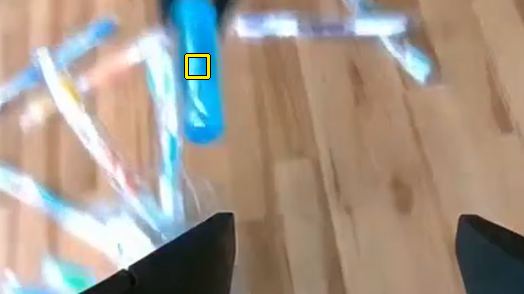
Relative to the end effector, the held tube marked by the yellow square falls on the left.
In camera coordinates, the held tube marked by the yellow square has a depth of 213 mm.
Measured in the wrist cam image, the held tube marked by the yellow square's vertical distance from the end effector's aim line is 27 mm up.
